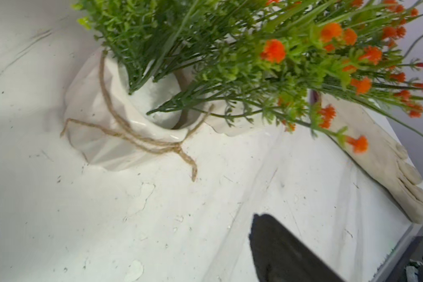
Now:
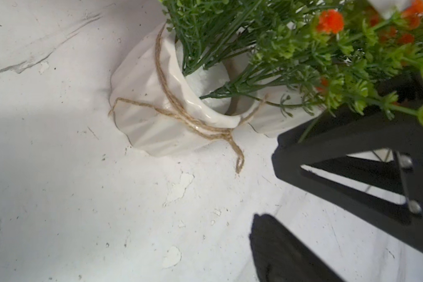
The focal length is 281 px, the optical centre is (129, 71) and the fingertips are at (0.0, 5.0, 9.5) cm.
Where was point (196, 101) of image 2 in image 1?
[141, 120]
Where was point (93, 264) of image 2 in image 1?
out of view
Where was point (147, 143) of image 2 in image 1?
[102, 159]
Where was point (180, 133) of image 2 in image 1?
[130, 150]
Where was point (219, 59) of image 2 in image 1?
[167, 71]
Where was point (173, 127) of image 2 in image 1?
[122, 145]
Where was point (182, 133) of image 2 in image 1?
[132, 150]
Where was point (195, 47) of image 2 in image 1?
[135, 66]
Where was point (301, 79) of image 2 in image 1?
[239, 93]
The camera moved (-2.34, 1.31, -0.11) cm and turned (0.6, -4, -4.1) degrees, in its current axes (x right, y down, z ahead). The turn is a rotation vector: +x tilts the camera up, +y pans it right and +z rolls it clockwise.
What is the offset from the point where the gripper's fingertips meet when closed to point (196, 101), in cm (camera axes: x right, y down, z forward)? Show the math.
Match in image 1: (141, 120)
Lens distortion: small
Corrected for the turn = (141, 120) rotated by (-0.6, 4, 4.1) degrees = (157, 125)
Disparity in x = 157 − 196 = -39 px
Pixels from centre = 157 − 129 = 28 px
Depth = (focal length × move right − pixels from centre × move ahead) ÷ disparity = (281 × (-2.34) − 28 × (-0.11)) ÷ (-39) = (-657.54 − (-3.08)) ÷ (-39) = -654.46 ÷ (-39) = 16.8 cm
Right of the camera = (x − centre x) × depth ÷ focal length = (196 − 129) × 16.8 ÷ 281 = 4.0 cm
Down from the camera = (y − centre y) × depth ÷ focal length = (101 − 71) × 16.8 ÷ 281 = 1.8 cm
Offset = (right, down, depth) − fingertips = (4.0, 1.8, 16.8) − (0.0, 5.0, 9.5) = (4.0, -3.2, 7.3) cm
Between the fingers? no
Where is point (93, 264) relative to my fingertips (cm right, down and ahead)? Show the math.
Match in image 1: out of view, so can't triangulate
Estimated depth ≈ 18.1 cm
Right of the camera ≈ -2.3 cm
Down from the camera ≈ 11.6 cm
Offset = (right, down, depth) − fingertips = (-2.3, 11.6, 18.1) − (0.0, 5.0, 9.5) = (-2.3, 6.6, 8.6) cm
Between the fingers? no
